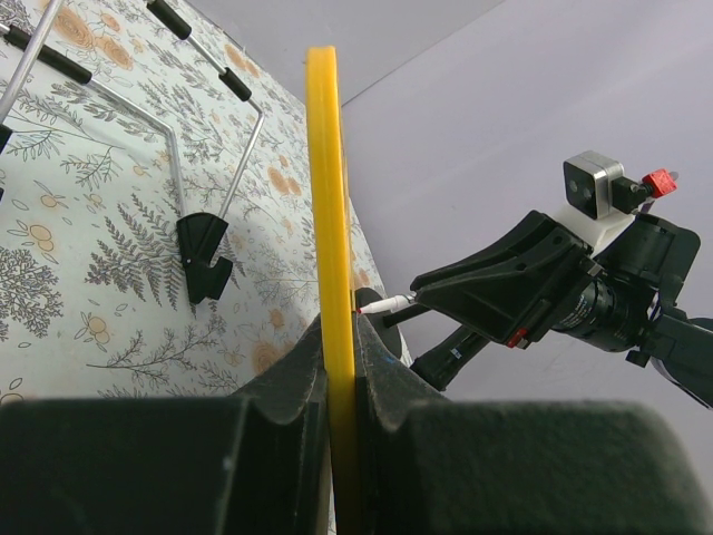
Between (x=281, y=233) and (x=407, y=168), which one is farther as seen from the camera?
(x=407, y=168)

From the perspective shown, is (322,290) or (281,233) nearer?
(322,290)

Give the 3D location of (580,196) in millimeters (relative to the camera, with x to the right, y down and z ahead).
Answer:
(180, -58, 334)

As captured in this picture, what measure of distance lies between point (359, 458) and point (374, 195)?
2.472 ft

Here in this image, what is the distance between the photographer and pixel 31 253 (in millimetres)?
233

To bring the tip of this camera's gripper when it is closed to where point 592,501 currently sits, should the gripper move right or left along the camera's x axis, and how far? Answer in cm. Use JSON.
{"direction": "right", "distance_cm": 1.8}

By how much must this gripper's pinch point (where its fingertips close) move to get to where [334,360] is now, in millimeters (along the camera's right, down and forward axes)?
(-1, 1, -56)

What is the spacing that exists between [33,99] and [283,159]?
0.339 m

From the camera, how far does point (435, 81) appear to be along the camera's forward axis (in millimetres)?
794

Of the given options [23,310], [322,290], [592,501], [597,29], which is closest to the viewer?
[592,501]

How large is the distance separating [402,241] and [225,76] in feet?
1.705

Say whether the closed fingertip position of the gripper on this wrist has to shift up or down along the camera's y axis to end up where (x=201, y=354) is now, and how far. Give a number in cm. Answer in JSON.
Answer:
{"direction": "down", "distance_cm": 4.1}

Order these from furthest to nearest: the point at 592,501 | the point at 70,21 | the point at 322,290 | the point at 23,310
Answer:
1. the point at 70,21
2. the point at 23,310
3. the point at 322,290
4. the point at 592,501

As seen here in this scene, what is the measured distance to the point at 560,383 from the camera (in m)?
0.644

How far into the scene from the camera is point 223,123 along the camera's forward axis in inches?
19.23

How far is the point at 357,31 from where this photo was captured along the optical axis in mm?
730

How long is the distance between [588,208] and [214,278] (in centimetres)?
28.7

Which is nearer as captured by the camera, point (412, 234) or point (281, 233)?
point (281, 233)

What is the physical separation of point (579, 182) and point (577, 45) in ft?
1.642

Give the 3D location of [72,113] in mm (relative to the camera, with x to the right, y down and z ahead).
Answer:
(-192, -111, 302)

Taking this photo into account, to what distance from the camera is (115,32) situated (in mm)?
385

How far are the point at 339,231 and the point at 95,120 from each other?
309 millimetres

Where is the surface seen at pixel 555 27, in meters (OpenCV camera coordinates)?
(0.340, -0.399, 0.707)

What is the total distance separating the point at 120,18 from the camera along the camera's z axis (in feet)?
1.319

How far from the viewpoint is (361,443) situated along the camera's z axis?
8.9 cm

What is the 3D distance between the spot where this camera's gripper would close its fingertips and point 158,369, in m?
0.175

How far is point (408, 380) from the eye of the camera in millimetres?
90
